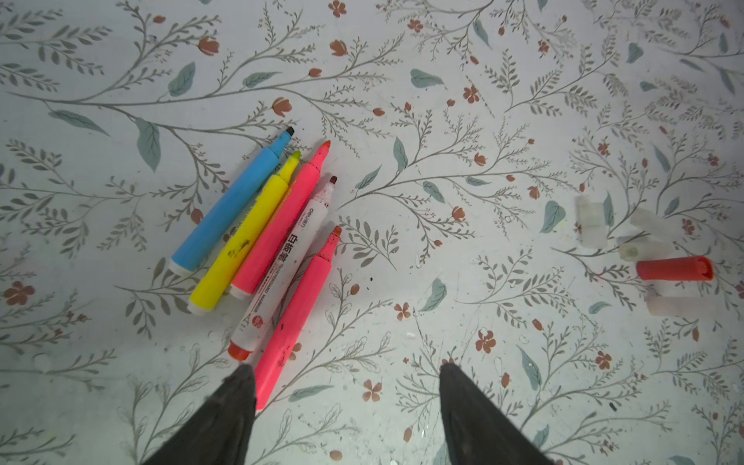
Say someone nudges the caps straight away from the middle of the picture. Would it slide right or left?
Right

After flipping this image so left swaps with right, is the caps on the right or left?
Left

